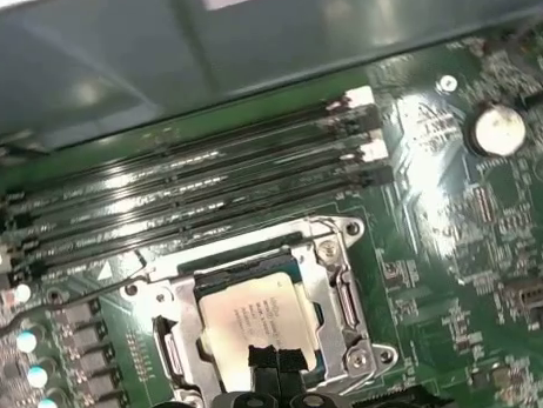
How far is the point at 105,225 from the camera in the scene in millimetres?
188

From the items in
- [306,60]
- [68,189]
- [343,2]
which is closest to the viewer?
[343,2]

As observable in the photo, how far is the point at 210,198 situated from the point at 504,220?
0.402 feet

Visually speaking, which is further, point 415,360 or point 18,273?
point 415,360

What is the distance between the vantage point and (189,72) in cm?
13.1

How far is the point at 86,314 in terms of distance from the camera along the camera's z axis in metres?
0.18

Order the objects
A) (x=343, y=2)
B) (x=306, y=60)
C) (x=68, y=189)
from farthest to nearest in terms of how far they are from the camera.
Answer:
1. (x=68, y=189)
2. (x=306, y=60)
3. (x=343, y=2)

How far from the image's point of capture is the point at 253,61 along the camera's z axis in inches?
5.56

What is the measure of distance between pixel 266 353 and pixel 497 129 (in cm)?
12.5

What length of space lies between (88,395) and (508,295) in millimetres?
182

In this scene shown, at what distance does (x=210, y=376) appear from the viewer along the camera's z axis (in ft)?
0.61

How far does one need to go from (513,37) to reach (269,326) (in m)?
0.15

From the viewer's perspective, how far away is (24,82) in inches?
3.98

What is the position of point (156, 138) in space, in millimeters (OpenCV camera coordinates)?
(-47, -27, 186)

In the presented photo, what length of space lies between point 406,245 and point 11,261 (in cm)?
15.7

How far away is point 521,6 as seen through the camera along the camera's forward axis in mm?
174

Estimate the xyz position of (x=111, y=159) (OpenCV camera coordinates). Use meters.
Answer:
(-0.066, -0.018, 0.186)

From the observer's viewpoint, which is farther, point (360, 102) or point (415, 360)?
point (415, 360)

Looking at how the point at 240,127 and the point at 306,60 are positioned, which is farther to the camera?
the point at 240,127

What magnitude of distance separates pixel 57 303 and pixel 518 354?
19.6 cm

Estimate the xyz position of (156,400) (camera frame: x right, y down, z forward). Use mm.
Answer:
(-49, 83, 197)

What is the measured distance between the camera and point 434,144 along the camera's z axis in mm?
194

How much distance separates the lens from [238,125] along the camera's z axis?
18.7 centimetres
